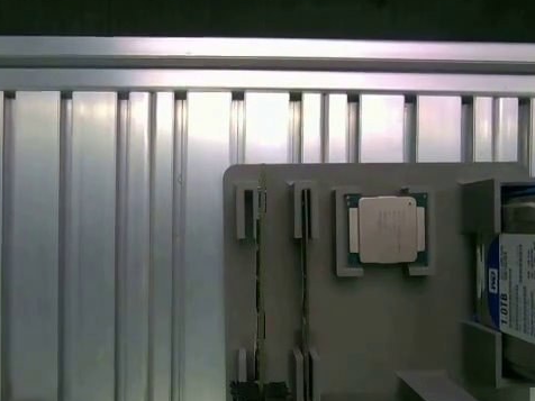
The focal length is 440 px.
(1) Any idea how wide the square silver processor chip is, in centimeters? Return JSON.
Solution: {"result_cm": 3.8}
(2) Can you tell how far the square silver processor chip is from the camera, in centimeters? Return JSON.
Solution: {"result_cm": 28.5}
